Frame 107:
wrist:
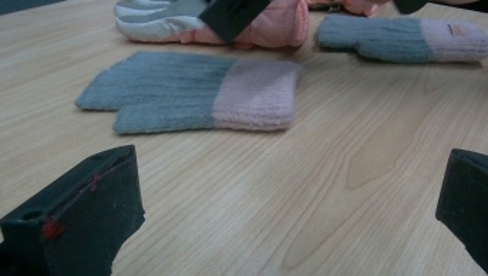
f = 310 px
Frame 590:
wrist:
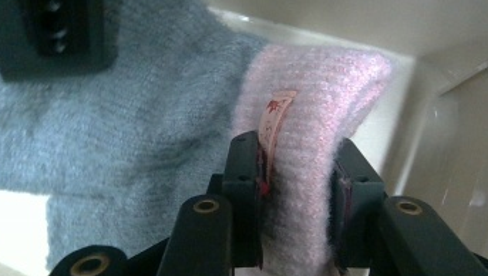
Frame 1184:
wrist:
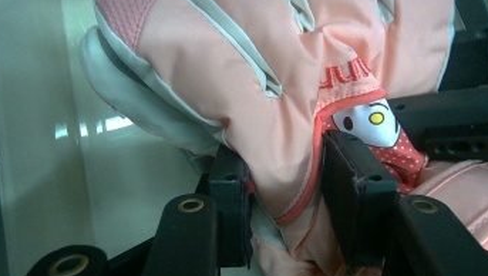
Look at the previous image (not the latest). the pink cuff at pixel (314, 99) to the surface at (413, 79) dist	7.6 centimeters
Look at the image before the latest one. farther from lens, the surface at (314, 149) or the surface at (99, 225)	the surface at (99, 225)
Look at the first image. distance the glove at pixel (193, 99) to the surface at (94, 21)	24.3 centimeters
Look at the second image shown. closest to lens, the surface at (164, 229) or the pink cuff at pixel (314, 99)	the pink cuff at pixel (314, 99)
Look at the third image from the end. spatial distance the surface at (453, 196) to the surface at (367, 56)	22.5 centimeters
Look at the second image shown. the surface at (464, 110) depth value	12.2 centimeters
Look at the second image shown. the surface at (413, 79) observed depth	13.9 centimeters
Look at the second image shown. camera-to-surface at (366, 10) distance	12.3 centimeters
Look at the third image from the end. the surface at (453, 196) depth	7.8 centimeters
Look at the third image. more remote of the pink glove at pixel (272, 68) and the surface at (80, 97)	the surface at (80, 97)
